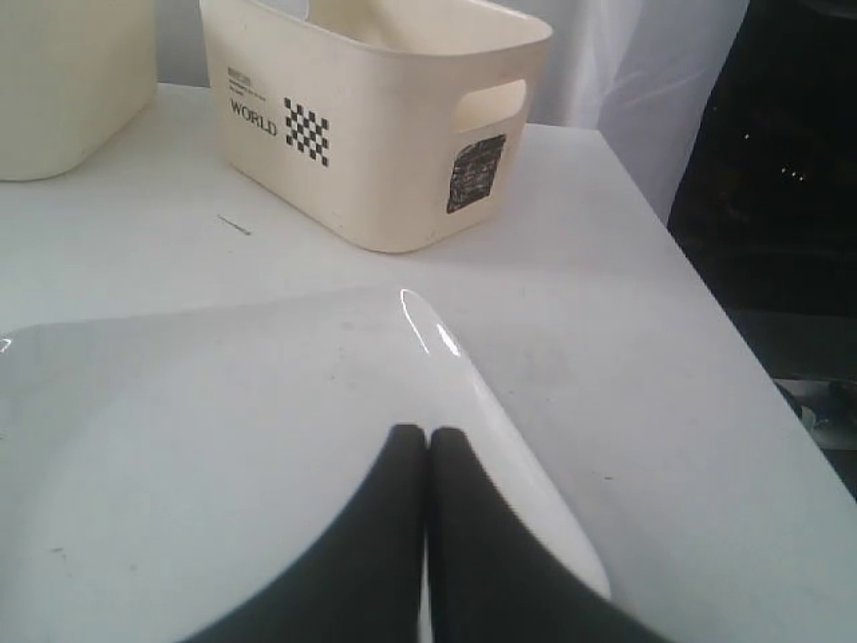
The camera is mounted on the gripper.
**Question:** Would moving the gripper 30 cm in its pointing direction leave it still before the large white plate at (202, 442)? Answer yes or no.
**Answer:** No

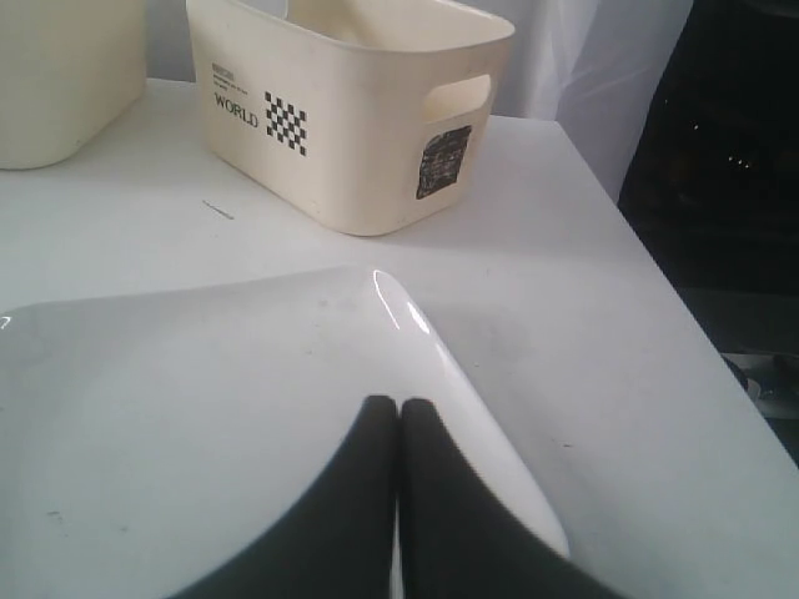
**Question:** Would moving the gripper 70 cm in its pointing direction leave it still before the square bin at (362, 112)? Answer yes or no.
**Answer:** No

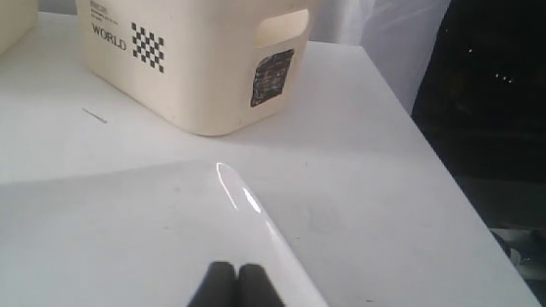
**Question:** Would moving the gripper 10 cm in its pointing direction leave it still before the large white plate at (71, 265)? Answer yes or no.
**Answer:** Yes

